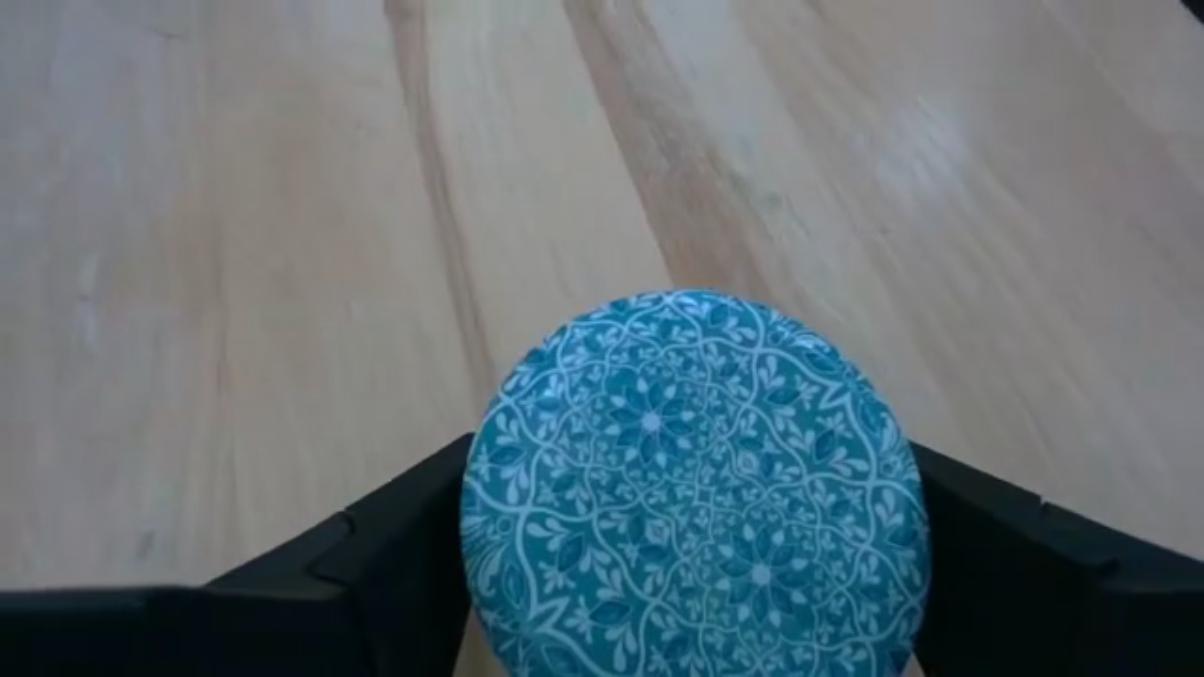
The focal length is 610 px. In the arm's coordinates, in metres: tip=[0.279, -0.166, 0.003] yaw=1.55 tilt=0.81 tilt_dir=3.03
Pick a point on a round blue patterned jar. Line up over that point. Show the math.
Round blue patterned jar: pixel (695, 478)
Where the gripper would land: (663, 450)
Gap right in the picture ≈ -0.002 m
Gap up in the picture ≈ -0.012 m
Picture right, in the arm's axes = (cos(yaw), sin(yaw)) = (cos(1.55), sin(1.55)) = (0.021, 1.000)
Picture up, in the arm's axes = (-sin(yaw), cos(yaw)) = (-1.000, 0.021)
Move = gap right × picture right + gap up × picture up = -0.002 × (0.021, 1.000) + (-0.012) × (-1.000, 0.021) = (0.012, -0.002) m
New position = tip + move = (0.279, -0.166) + (0.012, -0.002) = (0.291, -0.168) m
Distance to move = √(0.012² + (-0.002)²) = 0.012 m
Lined up before the move (within 0.02 m)? 0.012 < 0.02, so yes
